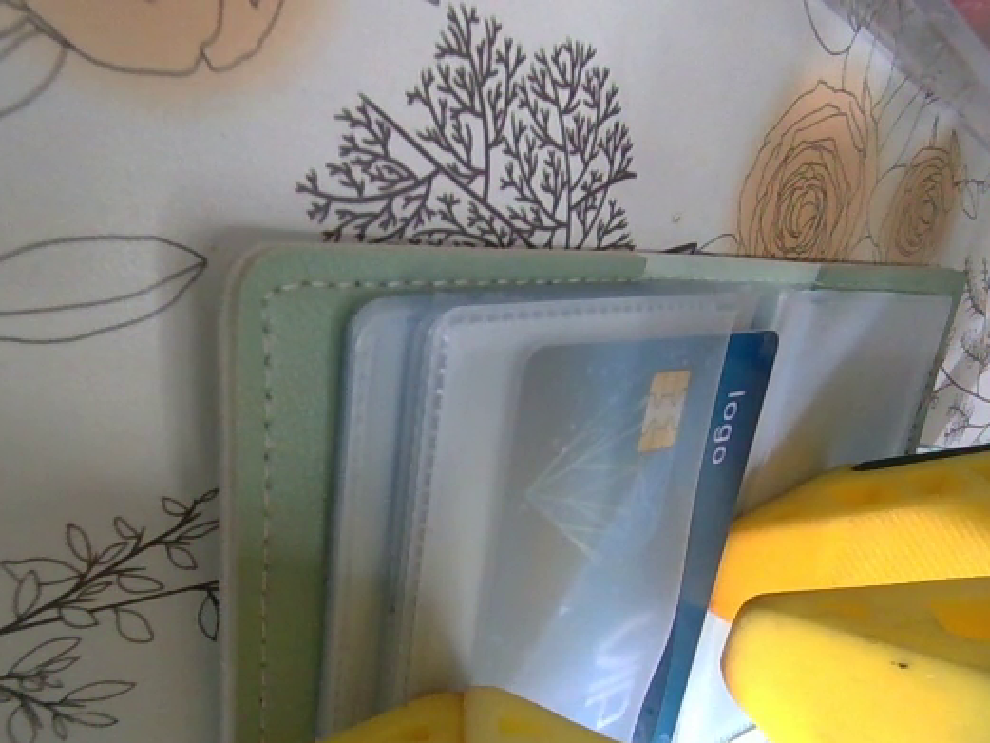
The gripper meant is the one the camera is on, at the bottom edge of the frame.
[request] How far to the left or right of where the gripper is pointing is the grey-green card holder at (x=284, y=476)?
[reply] left 1.9 centimeters
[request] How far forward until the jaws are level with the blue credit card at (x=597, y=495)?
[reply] 1.6 centimeters
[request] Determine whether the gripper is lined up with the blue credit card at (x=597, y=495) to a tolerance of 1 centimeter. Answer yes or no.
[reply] no
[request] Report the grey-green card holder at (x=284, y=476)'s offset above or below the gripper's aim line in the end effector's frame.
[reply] up 3.7 centimeters
